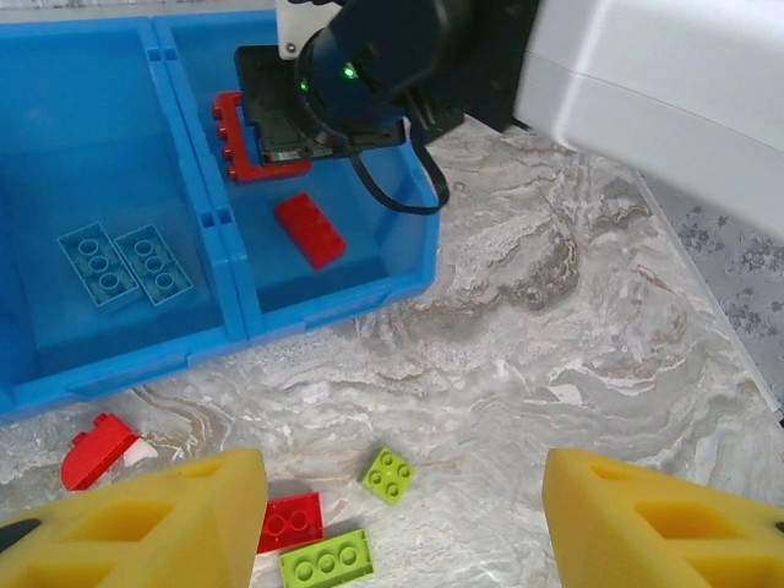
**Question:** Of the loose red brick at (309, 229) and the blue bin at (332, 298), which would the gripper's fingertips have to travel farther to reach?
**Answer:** The loose red brick

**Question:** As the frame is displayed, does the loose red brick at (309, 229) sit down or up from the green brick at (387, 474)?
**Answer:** Up

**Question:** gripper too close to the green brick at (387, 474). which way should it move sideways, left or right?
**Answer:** Right

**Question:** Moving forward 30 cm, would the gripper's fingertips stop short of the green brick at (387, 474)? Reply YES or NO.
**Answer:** NO

